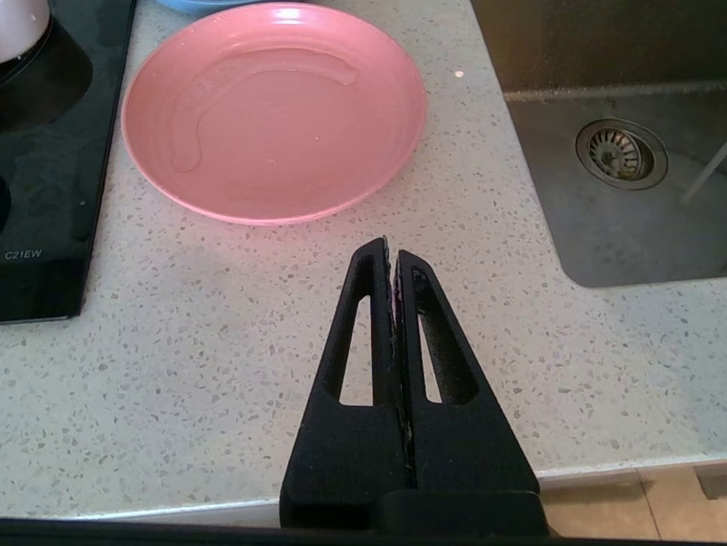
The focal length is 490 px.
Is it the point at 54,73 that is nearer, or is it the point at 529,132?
the point at 54,73

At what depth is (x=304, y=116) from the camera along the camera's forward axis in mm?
364

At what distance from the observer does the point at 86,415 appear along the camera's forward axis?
25.6 cm

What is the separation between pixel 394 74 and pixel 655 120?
504 millimetres

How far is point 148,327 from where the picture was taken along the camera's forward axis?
280mm

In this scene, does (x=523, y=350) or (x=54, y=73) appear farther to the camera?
(x=54, y=73)

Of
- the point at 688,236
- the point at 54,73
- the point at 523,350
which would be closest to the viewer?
the point at 523,350

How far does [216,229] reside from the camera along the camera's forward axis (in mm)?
312

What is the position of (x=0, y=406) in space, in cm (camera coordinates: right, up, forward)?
(-19.8, -7.3, 25.6)

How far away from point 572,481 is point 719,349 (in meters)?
0.119

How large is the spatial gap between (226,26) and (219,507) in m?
0.353

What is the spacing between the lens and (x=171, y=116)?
1.151 ft

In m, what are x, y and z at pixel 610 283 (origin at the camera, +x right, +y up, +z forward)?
(0.151, -0.007, 0.307)

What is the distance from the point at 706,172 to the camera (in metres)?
0.650

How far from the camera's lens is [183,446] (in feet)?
0.824

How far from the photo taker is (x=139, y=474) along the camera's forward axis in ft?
0.800

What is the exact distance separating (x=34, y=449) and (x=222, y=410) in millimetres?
100

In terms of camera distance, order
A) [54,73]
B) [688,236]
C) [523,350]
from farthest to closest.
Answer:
[688,236] → [54,73] → [523,350]

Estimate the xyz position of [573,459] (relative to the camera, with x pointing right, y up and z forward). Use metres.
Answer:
(0.109, -0.096, 0.257)

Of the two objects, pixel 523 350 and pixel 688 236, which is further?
pixel 688 236

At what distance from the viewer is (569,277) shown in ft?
1.009

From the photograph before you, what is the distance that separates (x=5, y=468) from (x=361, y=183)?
25.5 centimetres

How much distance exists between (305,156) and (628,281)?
22.4 cm
